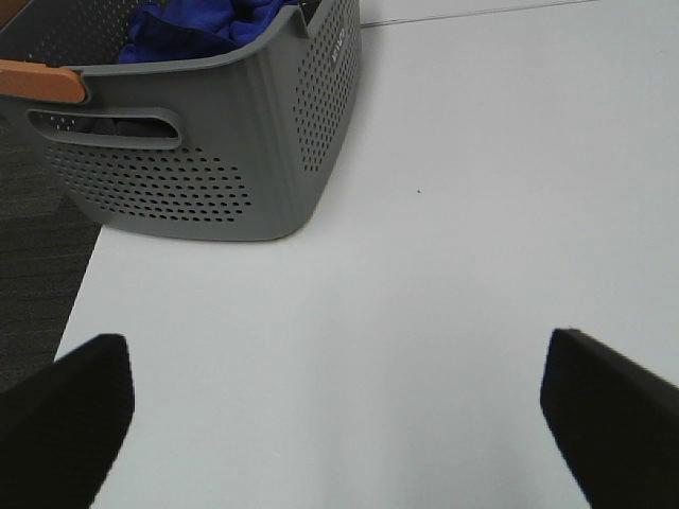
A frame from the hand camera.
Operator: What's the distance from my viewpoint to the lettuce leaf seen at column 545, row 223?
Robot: No lettuce leaf in view
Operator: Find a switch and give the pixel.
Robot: Switch not visible
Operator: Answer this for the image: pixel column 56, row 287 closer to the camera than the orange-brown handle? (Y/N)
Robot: N
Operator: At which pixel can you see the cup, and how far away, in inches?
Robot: No cup visible
